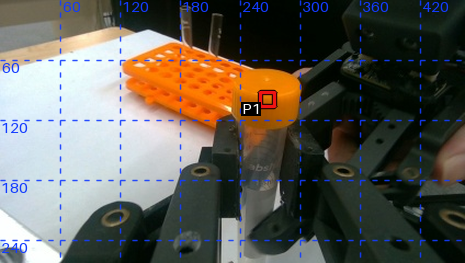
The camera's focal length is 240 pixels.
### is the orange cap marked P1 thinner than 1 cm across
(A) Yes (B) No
B

